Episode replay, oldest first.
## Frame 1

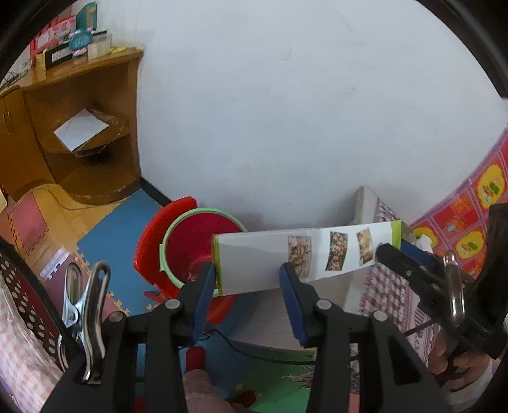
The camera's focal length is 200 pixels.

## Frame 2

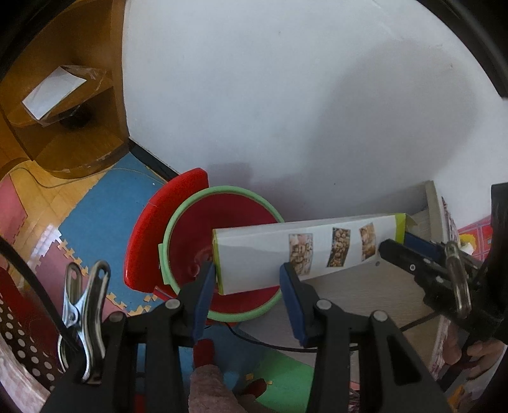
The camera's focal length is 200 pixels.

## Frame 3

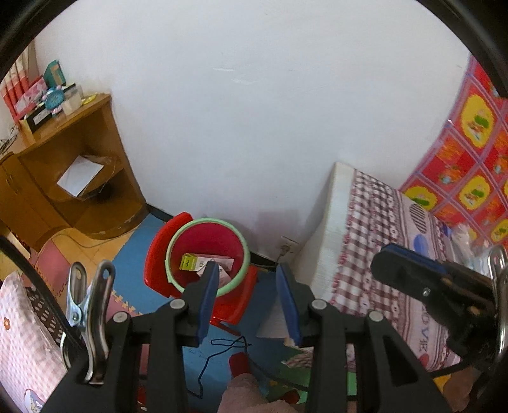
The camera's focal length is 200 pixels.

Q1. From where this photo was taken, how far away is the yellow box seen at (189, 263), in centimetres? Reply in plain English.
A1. It's roughly 60.5 centimetres from the lens.

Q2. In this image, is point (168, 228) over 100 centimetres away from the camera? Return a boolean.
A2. False

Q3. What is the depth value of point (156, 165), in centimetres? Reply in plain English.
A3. I'd estimate 73.9 centimetres.

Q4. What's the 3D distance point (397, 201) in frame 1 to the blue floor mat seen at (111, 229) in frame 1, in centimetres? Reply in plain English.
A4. I'd say 122.9 centimetres.

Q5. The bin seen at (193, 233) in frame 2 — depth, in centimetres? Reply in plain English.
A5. Estimated at 46.4 centimetres.

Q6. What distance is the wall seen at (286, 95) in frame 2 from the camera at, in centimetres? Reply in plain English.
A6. The camera is 30.7 centimetres from the wall seen at (286, 95) in frame 2.

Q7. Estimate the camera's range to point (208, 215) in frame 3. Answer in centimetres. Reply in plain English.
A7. 86.9 centimetres or so.

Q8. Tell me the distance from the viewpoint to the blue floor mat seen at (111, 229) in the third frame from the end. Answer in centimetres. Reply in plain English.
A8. Depth: 88.2 centimetres.

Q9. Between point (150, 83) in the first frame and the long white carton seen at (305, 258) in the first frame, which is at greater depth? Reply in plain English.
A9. Point (150, 83) in the first frame, I'd say.

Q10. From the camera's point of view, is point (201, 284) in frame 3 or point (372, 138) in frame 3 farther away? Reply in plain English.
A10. That's point (372, 138) in frame 3.

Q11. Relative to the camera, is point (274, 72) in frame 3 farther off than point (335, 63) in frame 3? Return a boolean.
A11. True

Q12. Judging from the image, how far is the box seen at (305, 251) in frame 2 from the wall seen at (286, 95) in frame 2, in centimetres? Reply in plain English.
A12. That's roughly 30.8 centimetres.

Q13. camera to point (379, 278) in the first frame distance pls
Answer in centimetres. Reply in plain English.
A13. 26.9 centimetres.

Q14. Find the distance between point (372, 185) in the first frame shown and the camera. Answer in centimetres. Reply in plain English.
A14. Approximately 40.3 centimetres.

